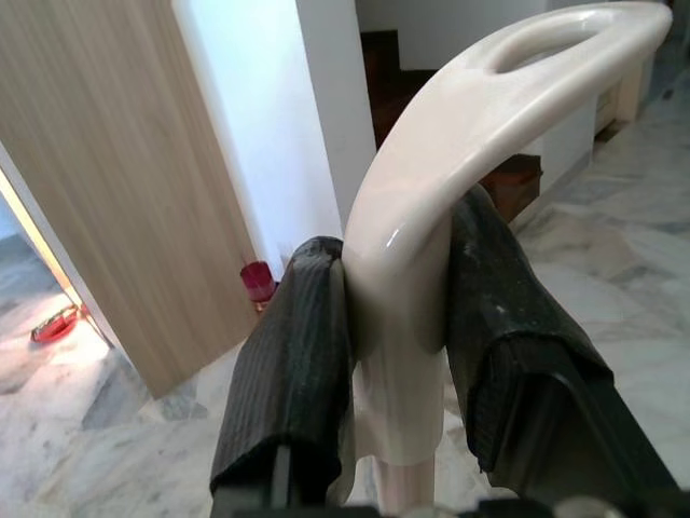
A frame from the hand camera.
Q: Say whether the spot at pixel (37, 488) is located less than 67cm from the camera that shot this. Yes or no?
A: no
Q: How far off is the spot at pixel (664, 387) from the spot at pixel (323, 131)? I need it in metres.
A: about 0.907m
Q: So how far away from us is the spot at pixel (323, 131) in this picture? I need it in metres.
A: about 0.862m
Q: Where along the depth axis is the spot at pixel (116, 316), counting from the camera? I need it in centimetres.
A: about 108.2cm
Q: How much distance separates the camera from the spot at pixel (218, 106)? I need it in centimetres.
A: about 107.3cm
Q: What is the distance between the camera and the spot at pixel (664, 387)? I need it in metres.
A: about 0.937m
